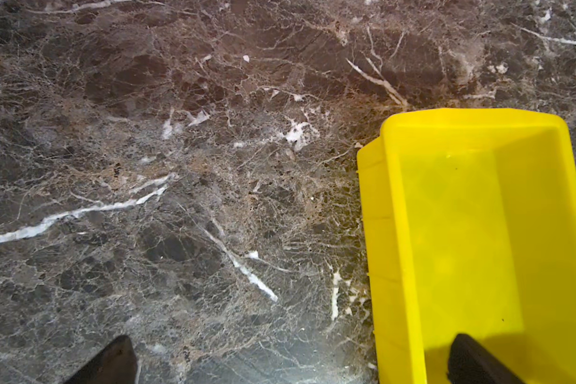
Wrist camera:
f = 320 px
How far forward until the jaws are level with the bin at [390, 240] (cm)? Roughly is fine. 13 cm or so.
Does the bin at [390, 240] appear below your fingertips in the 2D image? No.
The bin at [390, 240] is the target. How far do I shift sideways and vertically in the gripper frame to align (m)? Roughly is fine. You'd move 0.08 m right and 0.06 m down.
